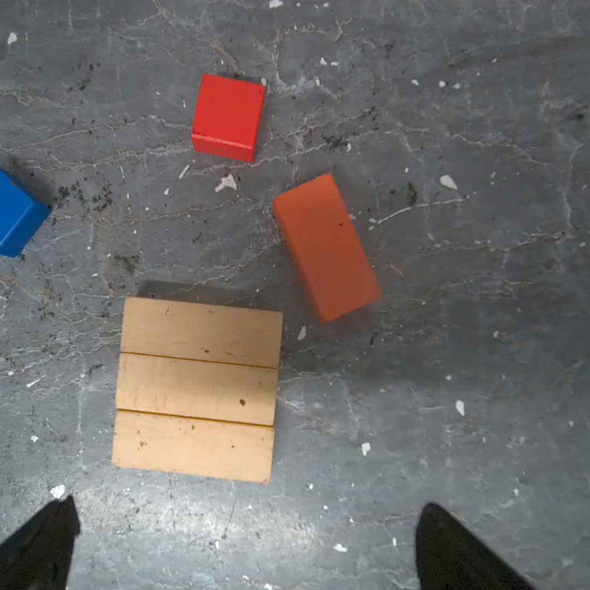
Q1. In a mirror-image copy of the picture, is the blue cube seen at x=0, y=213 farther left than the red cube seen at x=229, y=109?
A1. no

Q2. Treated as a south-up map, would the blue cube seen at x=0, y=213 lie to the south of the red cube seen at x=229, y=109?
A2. no

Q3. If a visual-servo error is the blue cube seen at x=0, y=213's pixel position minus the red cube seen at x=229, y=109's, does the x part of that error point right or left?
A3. left

